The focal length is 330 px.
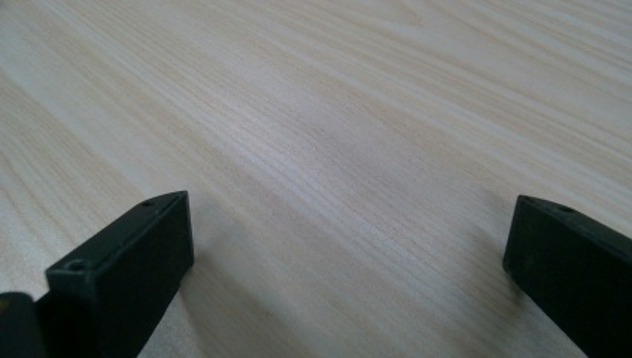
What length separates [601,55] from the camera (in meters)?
0.14

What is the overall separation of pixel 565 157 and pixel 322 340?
0.10 m

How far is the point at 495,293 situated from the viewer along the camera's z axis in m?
0.09

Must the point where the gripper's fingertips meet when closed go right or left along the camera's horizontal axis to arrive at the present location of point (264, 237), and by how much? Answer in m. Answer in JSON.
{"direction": "left", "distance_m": 0.025}

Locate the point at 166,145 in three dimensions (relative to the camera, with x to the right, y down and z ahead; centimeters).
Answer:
(-5.4, -1.2, 11.6)

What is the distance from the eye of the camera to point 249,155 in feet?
0.38

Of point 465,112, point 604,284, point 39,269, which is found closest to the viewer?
point 604,284

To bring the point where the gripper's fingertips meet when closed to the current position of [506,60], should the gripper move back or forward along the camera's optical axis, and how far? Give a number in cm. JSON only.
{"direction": "forward", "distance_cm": 2.3}

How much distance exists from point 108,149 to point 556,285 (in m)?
0.14

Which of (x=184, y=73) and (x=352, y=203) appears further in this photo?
(x=184, y=73)

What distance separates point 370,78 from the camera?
13.0 centimetres

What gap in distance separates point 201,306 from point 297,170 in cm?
5.1

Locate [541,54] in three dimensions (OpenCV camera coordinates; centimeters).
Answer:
(9.6, -5.3, 13.6)

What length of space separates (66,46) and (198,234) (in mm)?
110

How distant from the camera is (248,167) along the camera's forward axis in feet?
0.37

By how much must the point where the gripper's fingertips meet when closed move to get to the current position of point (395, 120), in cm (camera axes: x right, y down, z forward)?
(2.1, -2.8, 0.9)

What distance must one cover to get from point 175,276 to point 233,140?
0.182 ft

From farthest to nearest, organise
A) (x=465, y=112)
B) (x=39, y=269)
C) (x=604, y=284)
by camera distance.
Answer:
(x=465, y=112), (x=39, y=269), (x=604, y=284)

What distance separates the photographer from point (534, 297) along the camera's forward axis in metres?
0.07

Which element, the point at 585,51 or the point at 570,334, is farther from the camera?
the point at 585,51

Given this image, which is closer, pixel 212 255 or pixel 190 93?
pixel 212 255

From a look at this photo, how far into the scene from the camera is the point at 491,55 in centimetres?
13.6

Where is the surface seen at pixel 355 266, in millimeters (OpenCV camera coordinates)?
(12, 26, 97)

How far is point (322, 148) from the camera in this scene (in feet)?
0.38

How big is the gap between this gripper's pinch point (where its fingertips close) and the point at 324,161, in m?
0.01

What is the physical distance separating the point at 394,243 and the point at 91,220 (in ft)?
0.32

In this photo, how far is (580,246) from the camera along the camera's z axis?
61 millimetres
